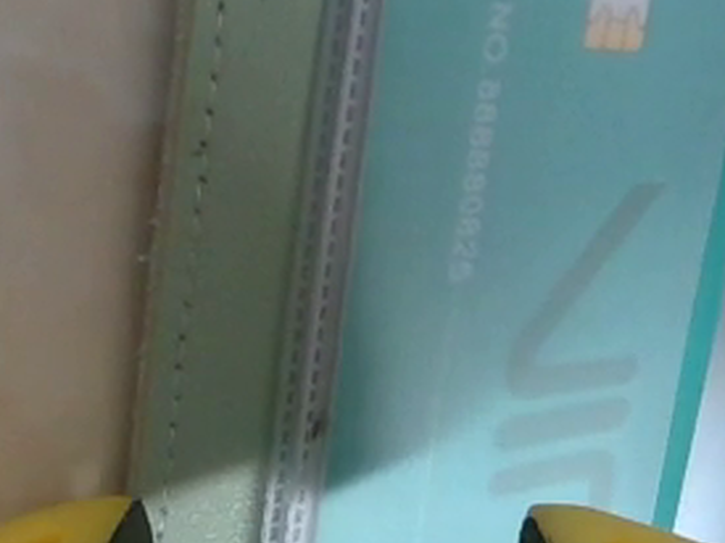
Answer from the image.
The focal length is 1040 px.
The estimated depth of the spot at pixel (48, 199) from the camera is 0.086 m.
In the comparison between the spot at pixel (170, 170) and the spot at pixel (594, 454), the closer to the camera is the spot at pixel (170, 170).
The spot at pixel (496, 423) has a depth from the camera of 0.113 m.
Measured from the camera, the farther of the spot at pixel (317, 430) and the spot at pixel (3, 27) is the spot at pixel (317, 430).
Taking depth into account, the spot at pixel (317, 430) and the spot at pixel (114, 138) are 0.034 m apart.
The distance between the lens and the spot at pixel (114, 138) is 0.088 m.
